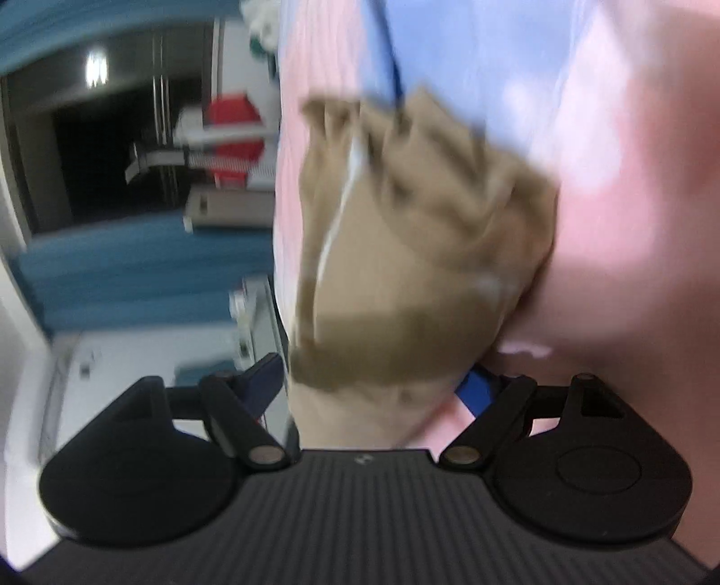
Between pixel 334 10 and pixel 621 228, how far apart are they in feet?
1.119

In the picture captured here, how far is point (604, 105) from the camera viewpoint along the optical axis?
7.4 centimetres

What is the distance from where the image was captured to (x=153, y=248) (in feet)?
5.620

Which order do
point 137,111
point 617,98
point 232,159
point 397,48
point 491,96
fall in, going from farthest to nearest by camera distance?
1. point 137,111
2. point 232,159
3. point 397,48
4. point 491,96
5. point 617,98

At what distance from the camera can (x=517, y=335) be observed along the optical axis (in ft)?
0.432

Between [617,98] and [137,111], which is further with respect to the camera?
[137,111]

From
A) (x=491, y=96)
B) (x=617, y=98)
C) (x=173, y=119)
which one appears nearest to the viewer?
(x=617, y=98)

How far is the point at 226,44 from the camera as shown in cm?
122.3

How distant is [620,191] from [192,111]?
2.338 metres

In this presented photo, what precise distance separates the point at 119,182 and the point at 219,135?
4.196ft

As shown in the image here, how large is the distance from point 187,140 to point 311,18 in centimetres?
88.6

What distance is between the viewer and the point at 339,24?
25.4 centimetres

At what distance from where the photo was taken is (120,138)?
1490 mm

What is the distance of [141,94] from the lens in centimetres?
137.7

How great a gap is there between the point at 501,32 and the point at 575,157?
2.55 inches

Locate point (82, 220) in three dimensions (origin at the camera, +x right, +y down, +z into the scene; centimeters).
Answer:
(-192.0, -41.1, 162.4)

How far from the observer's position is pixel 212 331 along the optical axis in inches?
84.88

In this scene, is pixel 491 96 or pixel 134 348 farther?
pixel 134 348

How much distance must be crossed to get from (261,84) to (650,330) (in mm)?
1779

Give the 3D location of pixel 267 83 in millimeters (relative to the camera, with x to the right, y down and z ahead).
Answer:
(-494, -990, 1418)

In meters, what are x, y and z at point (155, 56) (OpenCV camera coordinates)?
(-1.113, -1.191, 1.203)

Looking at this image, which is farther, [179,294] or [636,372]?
[179,294]

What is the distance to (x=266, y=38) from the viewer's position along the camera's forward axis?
954mm
